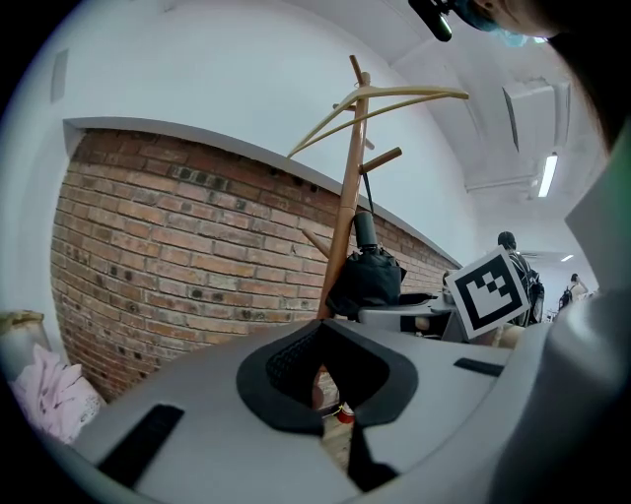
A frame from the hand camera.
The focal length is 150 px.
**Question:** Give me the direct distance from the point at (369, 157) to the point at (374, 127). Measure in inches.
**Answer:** 9.3 in

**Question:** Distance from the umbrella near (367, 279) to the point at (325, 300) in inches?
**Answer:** 3.2 in

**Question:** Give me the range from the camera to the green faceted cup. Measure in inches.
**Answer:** I don't see the green faceted cup anywhere in the frame.

